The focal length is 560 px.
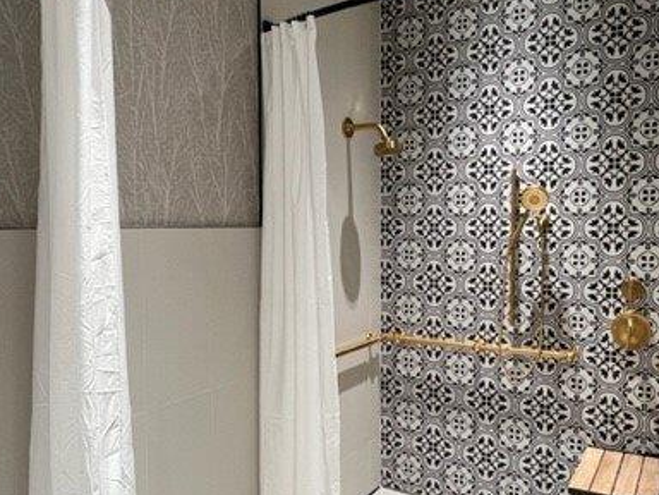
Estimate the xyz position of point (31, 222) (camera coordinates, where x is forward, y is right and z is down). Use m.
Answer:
(1.34, -0.67, -0.06)

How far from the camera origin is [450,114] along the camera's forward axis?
101 inches

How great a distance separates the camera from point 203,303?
70.2 inches

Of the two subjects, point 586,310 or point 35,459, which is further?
point 586,310

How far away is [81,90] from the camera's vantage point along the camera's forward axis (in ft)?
4.05

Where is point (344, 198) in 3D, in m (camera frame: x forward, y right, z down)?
(2.54, 0.07, -0.22)

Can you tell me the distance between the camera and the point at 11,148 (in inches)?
51.3

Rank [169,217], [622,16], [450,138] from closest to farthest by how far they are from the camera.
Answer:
1. [169,217]
2. [622,16]
3. [450,138]

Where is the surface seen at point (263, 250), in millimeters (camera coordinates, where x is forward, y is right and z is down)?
(1936, -218, 10)

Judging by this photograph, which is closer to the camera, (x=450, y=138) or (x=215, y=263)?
(x=215, y=263)

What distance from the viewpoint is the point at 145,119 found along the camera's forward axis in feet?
5.31

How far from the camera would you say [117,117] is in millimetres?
1551

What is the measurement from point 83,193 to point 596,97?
1.96 metres

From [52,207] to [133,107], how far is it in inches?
18.1

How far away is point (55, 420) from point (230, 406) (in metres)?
0.72

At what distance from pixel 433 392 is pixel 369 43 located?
1722 millimetres

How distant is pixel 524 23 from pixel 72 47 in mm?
1877

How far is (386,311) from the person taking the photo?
2811 millimetres

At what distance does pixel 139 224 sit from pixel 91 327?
44cm

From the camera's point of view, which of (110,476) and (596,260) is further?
(596,260)

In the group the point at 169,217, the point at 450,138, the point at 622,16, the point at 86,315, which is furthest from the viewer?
the point at 450,138

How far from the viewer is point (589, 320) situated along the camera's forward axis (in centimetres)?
226

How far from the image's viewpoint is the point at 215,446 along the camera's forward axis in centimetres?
184
